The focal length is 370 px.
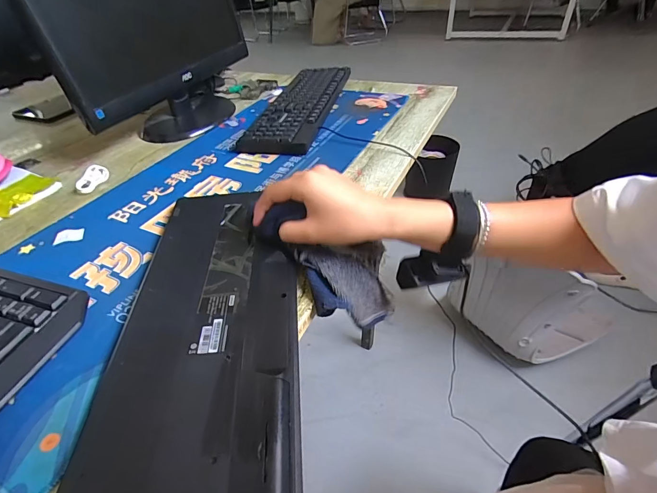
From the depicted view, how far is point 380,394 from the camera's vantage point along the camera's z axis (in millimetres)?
1043

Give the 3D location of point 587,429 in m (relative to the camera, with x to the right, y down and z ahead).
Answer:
(0.371, 0.263, 0.541)

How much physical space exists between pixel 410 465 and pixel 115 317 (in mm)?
825

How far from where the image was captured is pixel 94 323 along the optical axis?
0.331 m

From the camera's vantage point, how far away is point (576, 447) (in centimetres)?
53.7

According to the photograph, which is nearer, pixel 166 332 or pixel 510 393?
pixel 166 332

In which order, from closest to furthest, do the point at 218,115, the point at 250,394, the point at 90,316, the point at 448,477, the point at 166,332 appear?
1. the point at 250,394
2. the point at 166,332
3. the point at 90,316
4. the point at 218,115
5. the point at 448,477

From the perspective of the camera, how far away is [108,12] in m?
0.588

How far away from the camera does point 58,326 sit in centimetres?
31.5

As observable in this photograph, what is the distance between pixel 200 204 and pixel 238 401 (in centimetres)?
28.4

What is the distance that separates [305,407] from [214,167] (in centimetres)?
72.4

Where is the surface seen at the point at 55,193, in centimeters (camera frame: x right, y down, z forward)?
(-40.4, -7.8, 52.3)

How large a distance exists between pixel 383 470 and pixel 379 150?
75.4 cm

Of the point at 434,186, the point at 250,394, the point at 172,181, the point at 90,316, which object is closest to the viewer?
the point at 250,394

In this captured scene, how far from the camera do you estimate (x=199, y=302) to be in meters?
0.330

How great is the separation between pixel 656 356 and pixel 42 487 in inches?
52.44

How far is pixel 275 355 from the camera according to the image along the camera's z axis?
27.7 cm

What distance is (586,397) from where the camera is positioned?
1025 millimetres

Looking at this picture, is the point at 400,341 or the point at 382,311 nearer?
the point at 382,311

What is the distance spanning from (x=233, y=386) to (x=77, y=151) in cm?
60.3

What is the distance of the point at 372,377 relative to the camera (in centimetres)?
108.6

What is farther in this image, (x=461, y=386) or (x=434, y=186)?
(x=434, y=186)

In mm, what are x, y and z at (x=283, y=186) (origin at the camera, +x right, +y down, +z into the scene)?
(-42, -55, 338)
